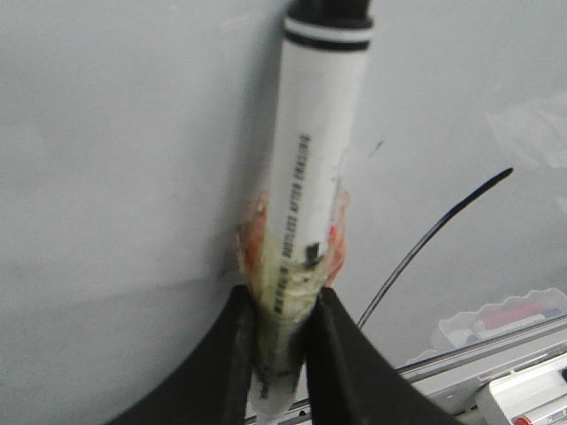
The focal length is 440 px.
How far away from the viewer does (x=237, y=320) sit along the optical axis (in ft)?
0.303

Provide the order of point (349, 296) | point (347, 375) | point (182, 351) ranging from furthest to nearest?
point (349, 296)
point (182, 351)
point (347, 375)

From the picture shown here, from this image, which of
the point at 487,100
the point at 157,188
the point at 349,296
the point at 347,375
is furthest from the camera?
the point at 349,296

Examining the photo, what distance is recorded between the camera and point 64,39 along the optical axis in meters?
0.073

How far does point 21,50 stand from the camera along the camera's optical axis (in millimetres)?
72

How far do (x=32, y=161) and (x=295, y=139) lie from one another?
1.98 inches

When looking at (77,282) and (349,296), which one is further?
(349,296)

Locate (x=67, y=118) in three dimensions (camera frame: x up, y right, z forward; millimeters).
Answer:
(14, -40, 81)

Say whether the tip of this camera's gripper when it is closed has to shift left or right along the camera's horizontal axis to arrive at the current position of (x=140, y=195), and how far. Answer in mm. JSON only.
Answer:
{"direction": "left", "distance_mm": 31}

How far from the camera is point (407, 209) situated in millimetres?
146

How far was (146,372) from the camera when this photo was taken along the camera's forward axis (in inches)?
5.95

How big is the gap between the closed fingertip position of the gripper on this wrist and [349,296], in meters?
0.064

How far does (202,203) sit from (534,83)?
0.324ft

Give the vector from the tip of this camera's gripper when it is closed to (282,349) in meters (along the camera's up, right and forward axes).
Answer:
(-0.005, 0.000, -0.009)

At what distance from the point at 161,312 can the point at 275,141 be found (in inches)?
2.80

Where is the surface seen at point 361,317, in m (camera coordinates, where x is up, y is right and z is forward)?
(-0.054, 0.034, 0.193)

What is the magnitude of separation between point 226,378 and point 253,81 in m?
0.056

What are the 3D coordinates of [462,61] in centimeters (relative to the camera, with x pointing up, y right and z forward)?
(3.3, 4.4, 10.9)

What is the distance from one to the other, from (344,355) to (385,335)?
14.9 centimetres

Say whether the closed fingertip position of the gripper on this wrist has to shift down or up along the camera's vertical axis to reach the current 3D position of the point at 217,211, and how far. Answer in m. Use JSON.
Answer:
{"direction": "up", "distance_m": 0.029}

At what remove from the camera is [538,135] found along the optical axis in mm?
144

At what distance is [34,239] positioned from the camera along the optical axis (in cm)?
9.5

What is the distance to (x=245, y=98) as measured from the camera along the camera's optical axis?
0.090 meters

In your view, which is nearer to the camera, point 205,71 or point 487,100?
point 205,71

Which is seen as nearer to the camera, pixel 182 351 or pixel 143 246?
pixel 143 246

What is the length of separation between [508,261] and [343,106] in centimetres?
16.8

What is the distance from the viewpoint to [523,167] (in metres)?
0.155
